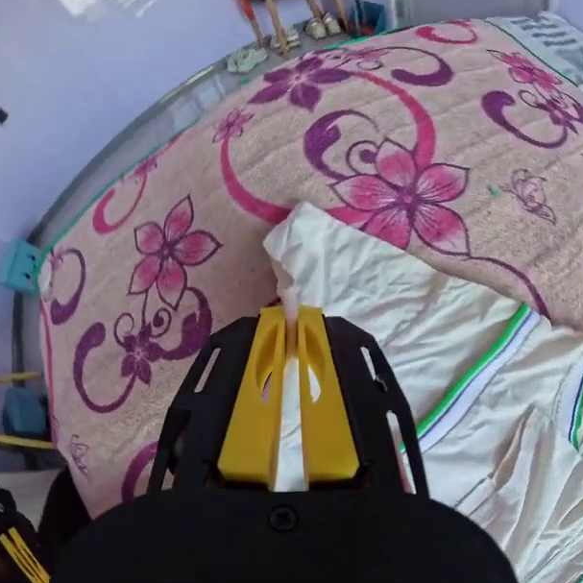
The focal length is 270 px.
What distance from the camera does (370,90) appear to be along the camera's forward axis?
11.66 inches

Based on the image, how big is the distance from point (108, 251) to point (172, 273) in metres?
0.14

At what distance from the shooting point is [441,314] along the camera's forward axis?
20.2 cm

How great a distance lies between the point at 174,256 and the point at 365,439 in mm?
299

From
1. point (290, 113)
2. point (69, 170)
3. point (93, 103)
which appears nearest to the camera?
point (290, 113)

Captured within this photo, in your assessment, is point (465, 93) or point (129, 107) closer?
point (465, 93)

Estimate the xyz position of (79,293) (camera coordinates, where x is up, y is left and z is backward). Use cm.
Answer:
(0.3, 31.7, -33.4)

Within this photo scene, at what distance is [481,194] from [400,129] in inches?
4.66

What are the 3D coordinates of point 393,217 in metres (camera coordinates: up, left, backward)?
(0.072, -0.097, -0.247)

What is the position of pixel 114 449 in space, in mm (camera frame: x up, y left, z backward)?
(-185, 212, -248)

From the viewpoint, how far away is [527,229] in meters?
0.20

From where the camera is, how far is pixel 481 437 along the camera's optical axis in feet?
0.54

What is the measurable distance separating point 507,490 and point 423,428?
0.10 m

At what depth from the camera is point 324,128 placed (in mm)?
295

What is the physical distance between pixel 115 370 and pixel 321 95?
43.4cm

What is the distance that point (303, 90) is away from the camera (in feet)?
1.06

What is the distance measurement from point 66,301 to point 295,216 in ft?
1.23

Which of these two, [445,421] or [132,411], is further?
[132,411]

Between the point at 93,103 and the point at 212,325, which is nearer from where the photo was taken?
the point at 212,325

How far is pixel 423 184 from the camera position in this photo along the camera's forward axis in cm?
24.5

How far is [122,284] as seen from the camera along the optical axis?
0.31 meters

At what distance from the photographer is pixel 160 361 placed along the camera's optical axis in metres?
0.27

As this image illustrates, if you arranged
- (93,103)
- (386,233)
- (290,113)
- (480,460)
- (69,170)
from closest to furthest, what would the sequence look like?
(480,460), (386,233), (290,113), (93,103), (69,170)
